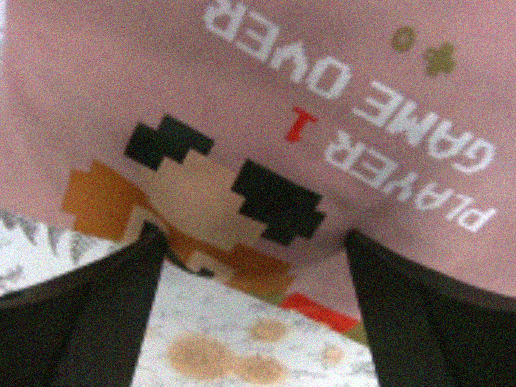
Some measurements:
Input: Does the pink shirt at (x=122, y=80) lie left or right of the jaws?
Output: left
